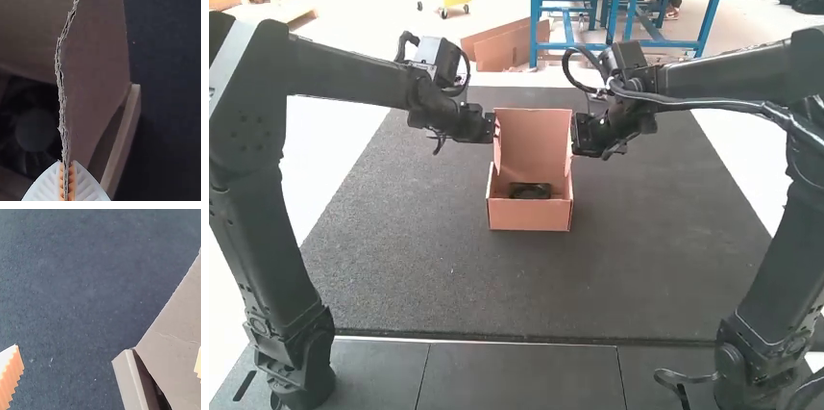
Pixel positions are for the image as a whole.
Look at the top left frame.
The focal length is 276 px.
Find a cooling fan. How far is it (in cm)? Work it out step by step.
Position in the image: (25, 134)
Edges: (18, 172), (39, 82)
Size in pixels = √((39 - 18)² + (172 - 82)²) = 92 px
Actual size ≈ 9.1 cm
Distance from the camera = focal length × actual size / size in pixels = 276 × 9.1 / 92 = 27.3 cm
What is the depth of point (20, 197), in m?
0.28
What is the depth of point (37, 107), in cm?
26.6
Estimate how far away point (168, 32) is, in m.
0.27
